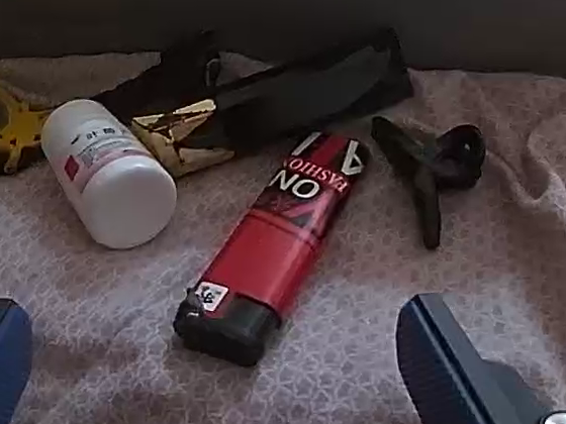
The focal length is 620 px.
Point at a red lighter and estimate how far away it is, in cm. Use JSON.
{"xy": [276, 245], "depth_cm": 15.2}
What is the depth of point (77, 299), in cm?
15.4
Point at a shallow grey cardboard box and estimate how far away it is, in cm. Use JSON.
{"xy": [326, 13], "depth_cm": 19.2}
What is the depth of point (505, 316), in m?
0.14
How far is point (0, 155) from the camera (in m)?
0.19
